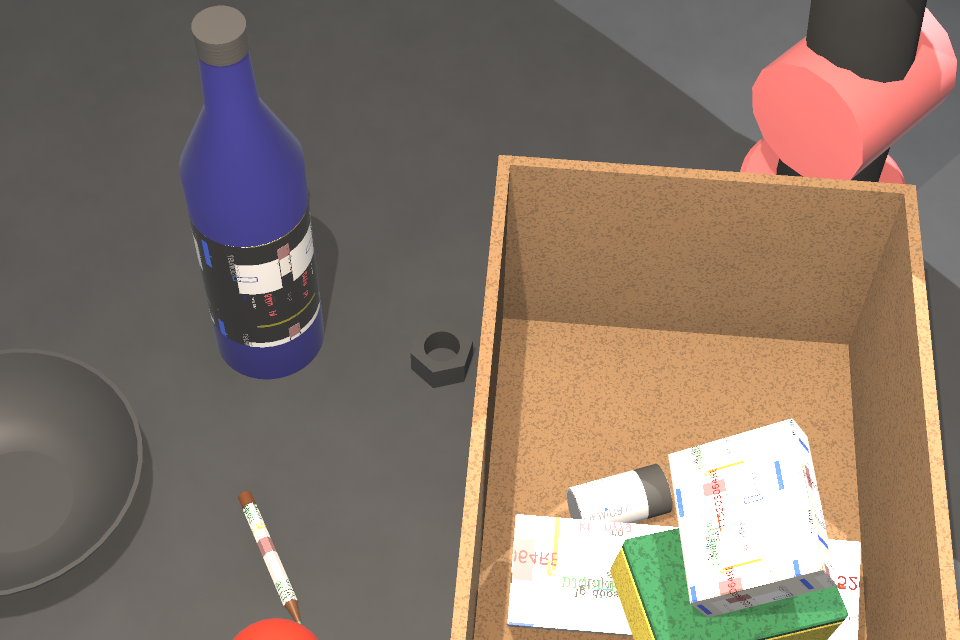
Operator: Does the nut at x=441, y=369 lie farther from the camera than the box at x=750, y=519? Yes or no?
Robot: yes
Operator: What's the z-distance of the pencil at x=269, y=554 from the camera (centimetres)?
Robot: 100.1 cm
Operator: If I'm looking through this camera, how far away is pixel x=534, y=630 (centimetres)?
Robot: 98.0 cm
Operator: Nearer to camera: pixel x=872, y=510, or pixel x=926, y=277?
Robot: pixel x=872, y=510
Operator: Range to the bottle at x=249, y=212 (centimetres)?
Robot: 93.8 cm
